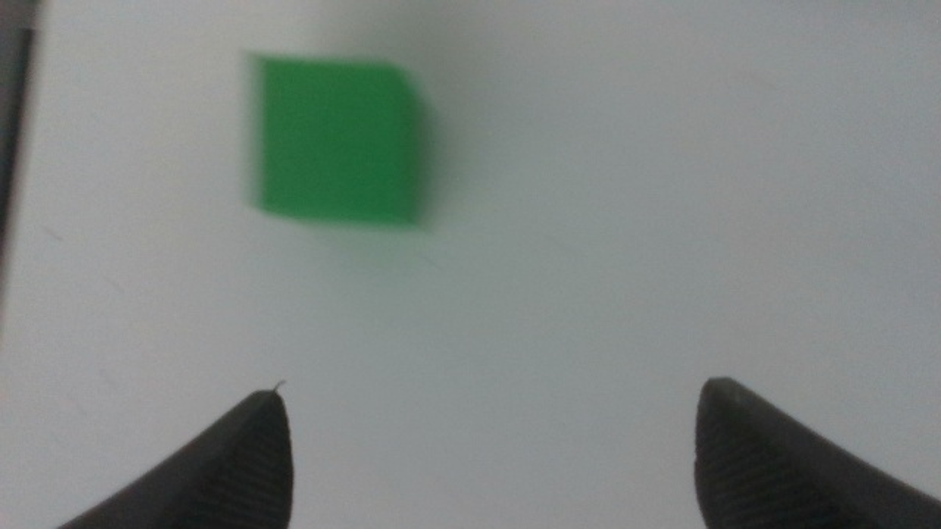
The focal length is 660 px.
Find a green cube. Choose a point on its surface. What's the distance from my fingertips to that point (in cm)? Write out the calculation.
Where the fingertips would meet: at (498, 427), depth: about 11.9 cm
Green cube: at (341, 140), depth: about 20.5 cm
Forward = object depth - fingertip depth = 20.5 - 11.9 = 8.6 cm
Right of the fingertips: about -4.6 cm
Down from the fingertips: about -6.8 cm
Distance = sqrt(forward^2 + right^2 + down^2) = sqrt(8.6^2 + (-4.6)^2 + (-6.8)^2) = 11.9 cm
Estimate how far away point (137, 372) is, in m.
0.27
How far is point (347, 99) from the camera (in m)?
0.20
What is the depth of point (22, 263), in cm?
27.0
